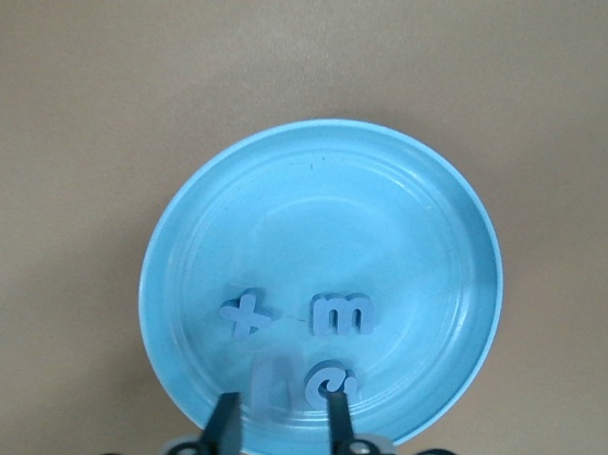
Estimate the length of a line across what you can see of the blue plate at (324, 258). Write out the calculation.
Real span ≈ 19.4 cm
Edge pixels: (144, 337), (496, 242)
Apparent span = √((496 − 144)² + (337 − 242)²) = 365 px
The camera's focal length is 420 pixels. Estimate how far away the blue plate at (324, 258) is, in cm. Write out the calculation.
Depth = focal length × real span ÷ apparent span = 420 × 19.4 ÷ 365 = 22.3 cm
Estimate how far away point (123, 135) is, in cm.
21.6
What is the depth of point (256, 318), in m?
0.243
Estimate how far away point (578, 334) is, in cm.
27.7
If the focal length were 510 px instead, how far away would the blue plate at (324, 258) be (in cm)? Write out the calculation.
Depth = focal length × real span ÷ apparent span = 510 × 19.4 ÷ 365 = 27.1 cm
